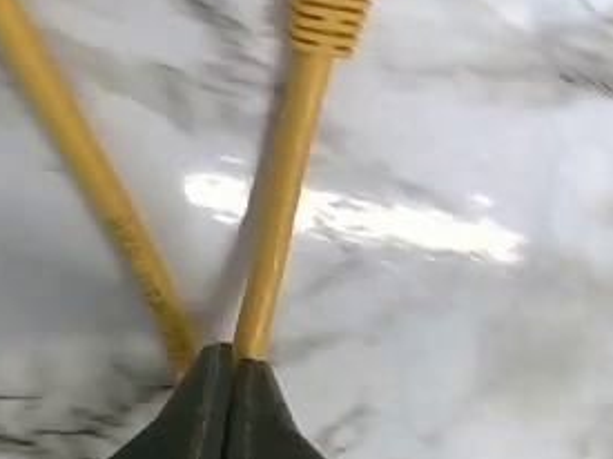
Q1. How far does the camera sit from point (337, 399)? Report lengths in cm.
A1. 17.7 cm.

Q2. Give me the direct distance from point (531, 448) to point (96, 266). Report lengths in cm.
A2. 11.1 cm.

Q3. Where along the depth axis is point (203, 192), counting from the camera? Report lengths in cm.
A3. 15.0 cm.

